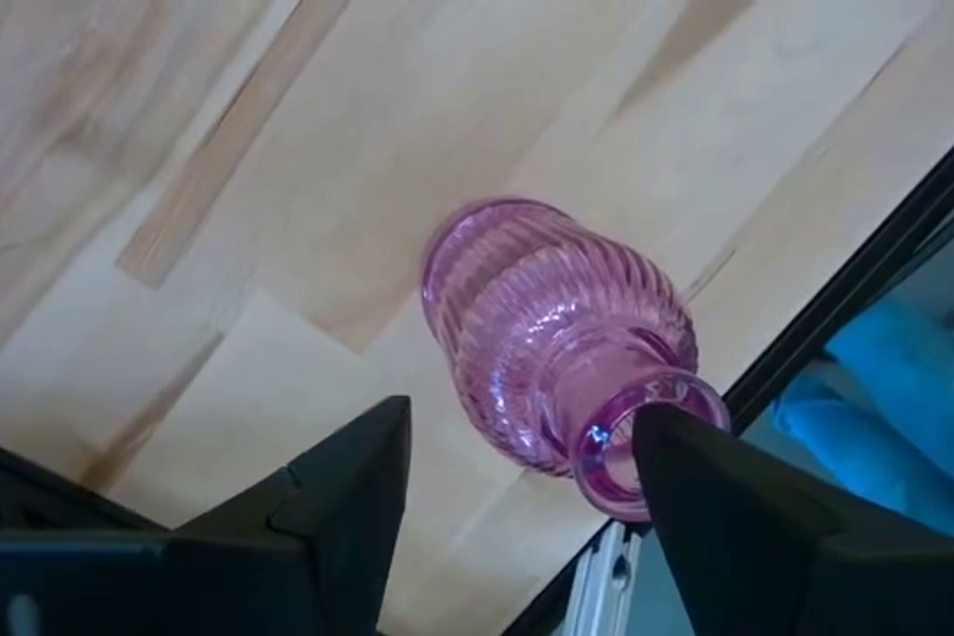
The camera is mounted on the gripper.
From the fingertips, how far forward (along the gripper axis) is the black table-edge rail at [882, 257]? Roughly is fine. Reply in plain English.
Depth-wise, along the approach, the black table-edge rail at [882, 257] lies in front of the fingers by 0.14 m.
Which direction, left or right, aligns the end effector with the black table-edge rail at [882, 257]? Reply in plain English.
To bring the tool in line with the black table-edge rail at [882, 257], nudge it right.
